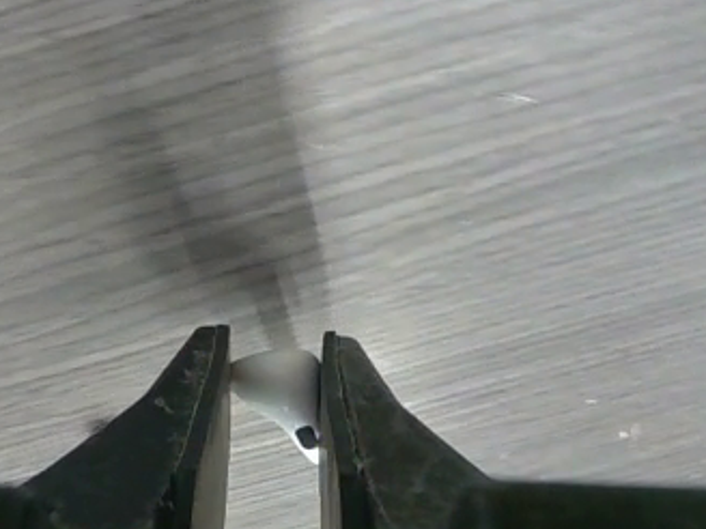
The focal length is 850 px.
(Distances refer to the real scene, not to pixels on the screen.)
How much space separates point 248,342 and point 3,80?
68mm

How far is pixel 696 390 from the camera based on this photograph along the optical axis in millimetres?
201

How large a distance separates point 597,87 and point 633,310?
5.6 cm

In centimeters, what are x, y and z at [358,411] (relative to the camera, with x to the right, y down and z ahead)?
(0.1, 1.8, 10.3)

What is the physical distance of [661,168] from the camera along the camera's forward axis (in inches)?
6.25

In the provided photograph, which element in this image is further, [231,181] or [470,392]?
[470,392]

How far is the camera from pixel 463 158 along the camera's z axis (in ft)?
0.485

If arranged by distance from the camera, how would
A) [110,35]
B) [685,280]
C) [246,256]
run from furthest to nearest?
[685,280], [246,256], [110,35]

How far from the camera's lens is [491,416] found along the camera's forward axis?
0.192m

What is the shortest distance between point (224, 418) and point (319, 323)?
48 millimetres

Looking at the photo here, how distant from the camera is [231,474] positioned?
7.32 inches

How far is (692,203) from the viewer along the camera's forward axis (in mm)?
166

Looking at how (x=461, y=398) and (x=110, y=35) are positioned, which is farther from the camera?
(x=461, y=398)

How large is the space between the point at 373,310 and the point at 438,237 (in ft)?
0.064

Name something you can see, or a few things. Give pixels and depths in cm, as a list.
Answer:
- tiny white earbud [285,394]: 16.3 cm

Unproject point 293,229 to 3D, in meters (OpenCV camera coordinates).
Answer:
(-0.011, -0.006, 0.149)

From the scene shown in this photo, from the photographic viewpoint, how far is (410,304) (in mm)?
166

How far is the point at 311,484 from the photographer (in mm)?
194
